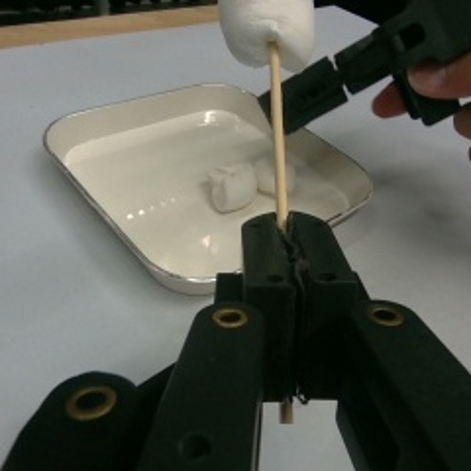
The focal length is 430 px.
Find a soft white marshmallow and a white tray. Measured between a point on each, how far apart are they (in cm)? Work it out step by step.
Soft white marshmallow: pixel (260, 22), depth ~ 15.6 cm
White tray: pixel (138, 148), depth ~ 26.9 cm
Difference in the image plane ~ 7.5 cm
Depth difference = 26.9 - 15.6 = 11.3 cm
Straight-line distance = sqrt(difference in the image plane**2 + depth difference**2) = sqrt(7.5**2 + 11.3**2) = 13.6 cm
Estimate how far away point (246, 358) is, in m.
0.063
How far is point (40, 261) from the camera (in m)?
0.197
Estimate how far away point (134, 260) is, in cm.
20.6
